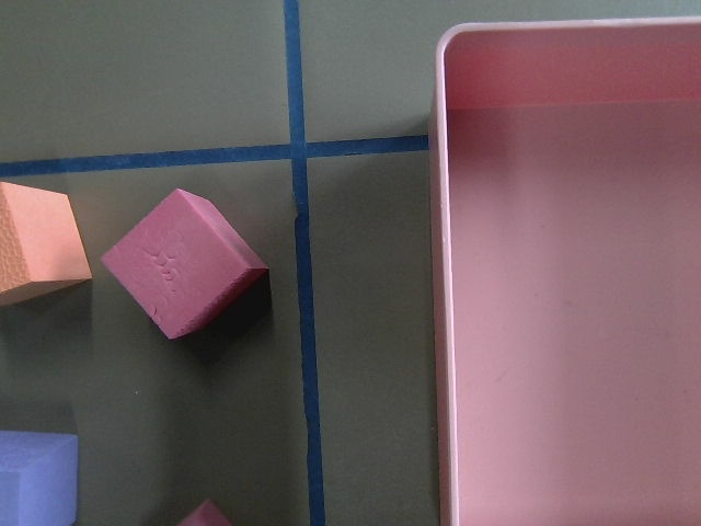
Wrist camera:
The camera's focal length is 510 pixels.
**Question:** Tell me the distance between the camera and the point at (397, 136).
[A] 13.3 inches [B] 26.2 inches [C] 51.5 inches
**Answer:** A

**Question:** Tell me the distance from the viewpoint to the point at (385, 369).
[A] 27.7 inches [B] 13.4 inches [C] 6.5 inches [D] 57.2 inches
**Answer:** B

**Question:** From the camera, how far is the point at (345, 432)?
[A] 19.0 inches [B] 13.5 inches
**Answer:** B

